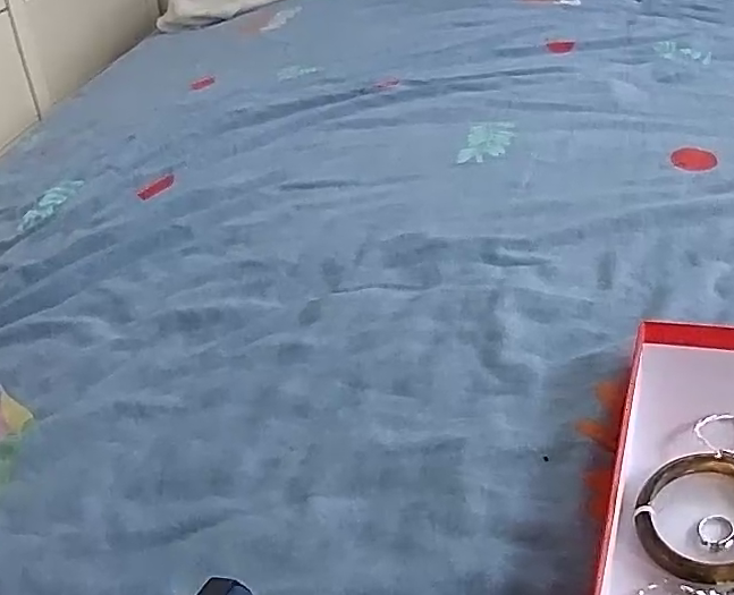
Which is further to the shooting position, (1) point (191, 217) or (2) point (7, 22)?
(2) point (7, 22)

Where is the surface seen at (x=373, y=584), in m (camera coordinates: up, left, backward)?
(-0.136, 0.000, -0.317)

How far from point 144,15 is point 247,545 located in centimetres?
214.4

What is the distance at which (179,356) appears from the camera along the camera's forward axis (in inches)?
19.56

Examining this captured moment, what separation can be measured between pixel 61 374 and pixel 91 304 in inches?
3.28

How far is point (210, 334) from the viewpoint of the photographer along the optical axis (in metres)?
0.508

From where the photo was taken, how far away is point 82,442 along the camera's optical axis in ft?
1.484

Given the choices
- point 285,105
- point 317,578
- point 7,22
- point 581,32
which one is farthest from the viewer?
point 7,22

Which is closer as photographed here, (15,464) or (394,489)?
(394,489)

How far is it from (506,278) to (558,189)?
13.9cm

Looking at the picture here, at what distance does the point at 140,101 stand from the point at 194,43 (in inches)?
13.39

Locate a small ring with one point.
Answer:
(715, 530)

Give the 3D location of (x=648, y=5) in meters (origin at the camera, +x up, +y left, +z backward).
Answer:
(0.535, -0.464, -1.093)

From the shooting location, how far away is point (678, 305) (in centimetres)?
42.5

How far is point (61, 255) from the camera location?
66.4cm

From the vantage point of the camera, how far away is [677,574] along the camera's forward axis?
0.282 meters

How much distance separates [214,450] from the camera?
416 mm

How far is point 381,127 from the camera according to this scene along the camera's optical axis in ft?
2.451

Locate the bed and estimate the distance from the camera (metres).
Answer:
(398, 252), 0.534 metres
